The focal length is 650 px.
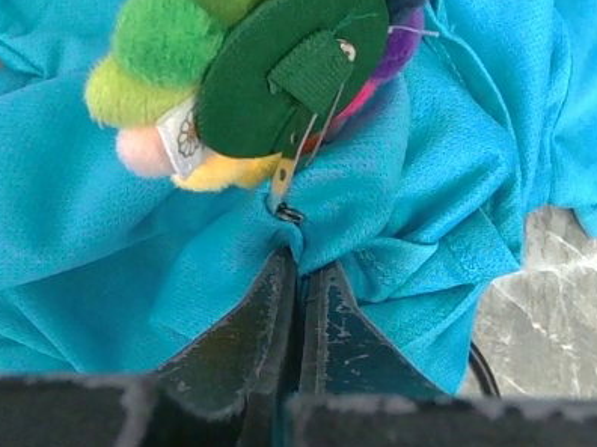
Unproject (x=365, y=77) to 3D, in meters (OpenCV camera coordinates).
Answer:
(0.013, -0.029, 0.126)

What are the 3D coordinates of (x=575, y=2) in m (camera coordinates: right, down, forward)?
(0.107, -0.086, 0.242)

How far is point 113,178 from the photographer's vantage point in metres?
0.175

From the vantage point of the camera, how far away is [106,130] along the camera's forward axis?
180mm

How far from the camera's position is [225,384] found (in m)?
0.078

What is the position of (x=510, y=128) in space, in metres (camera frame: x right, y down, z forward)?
(0.064, -0.029, 0.190)

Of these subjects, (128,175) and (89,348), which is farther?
(89,348)

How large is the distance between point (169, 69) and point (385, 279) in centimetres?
7.9

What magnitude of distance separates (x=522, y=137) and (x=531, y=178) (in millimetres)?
13

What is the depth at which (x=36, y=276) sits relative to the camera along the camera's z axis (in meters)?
0.172

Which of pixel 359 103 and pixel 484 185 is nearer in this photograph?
pixel 359 103

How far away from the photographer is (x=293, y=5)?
0.340 ft

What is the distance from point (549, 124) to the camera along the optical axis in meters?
0.215

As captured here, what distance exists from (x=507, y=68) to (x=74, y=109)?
129 millimetres

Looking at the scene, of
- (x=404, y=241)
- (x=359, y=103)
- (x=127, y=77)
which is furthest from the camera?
(x=404, y=241)

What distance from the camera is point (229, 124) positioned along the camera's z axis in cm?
11.4

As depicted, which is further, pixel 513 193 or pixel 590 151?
pixel 590 151

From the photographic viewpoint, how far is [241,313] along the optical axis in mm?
105

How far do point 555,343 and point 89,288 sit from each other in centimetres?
17.8

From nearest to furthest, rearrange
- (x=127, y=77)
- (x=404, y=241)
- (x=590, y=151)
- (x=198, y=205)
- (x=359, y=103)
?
(x=127, y=77) < (x=359, y=103) < (x=404, y=241) < (x=198, y=205) < (x=590, y=151)

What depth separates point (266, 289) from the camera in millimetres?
117

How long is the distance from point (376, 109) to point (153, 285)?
0.098 meters
